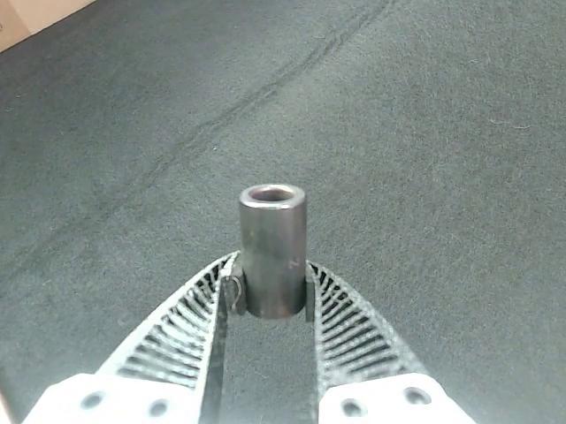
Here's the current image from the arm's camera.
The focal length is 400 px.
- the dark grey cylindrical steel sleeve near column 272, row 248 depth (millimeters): 115
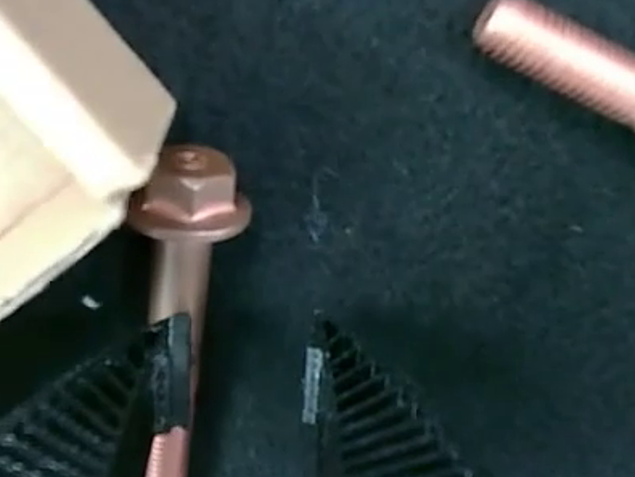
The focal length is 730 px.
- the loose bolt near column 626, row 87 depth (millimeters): 111
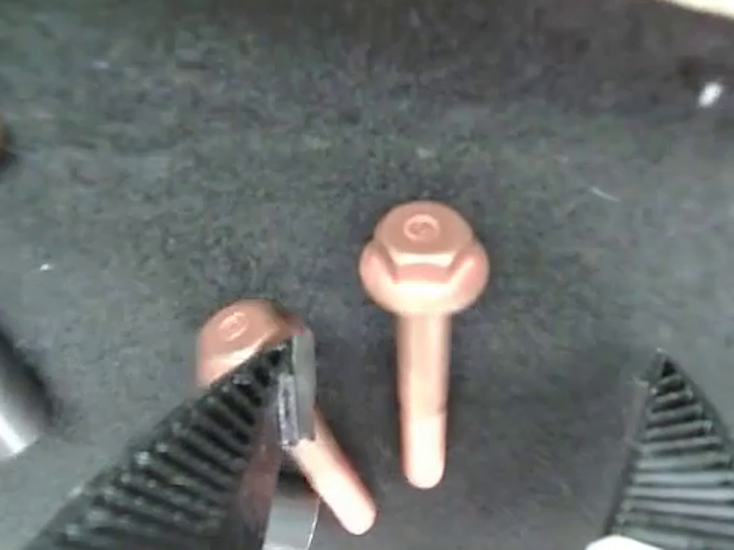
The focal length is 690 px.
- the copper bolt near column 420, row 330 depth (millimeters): 115
